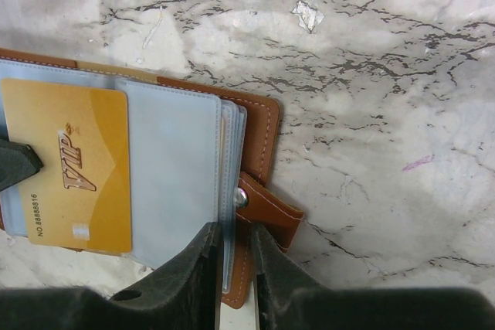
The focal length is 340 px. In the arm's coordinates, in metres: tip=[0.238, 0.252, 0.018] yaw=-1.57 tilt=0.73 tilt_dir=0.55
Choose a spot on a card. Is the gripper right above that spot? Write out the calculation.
Card: at (78, 170)
Spot straight below the gripper: (238, 229)
Offset right in the image ≈ -0.075 m
Offset up in the image ≈ 0.024 m
Image right, in the arm's axes = (cos(yaw), sin(yaw)) = (cos(-1.57), sin(-1.57)) = (0.001, -1.000)
Image up, in the arm's axes = (-sin(yaw), cos(yaw)) = (1.000, 0.001)
Move = offset right × image right + offset up × image up = -0.075 × (0.001, -1.000) + 0.024 × (1.000, 0.001) = (0.024, 0.075) m
Target = tip + move = (0.238, 0.252) + (0.024, 0.075) = (0.262, 0.327) m
Distance to move = √(0.024² + 0.075²) = 0.079 m
Lined up (within 0.02 m)? 0.079 ≥ 0.02, so no
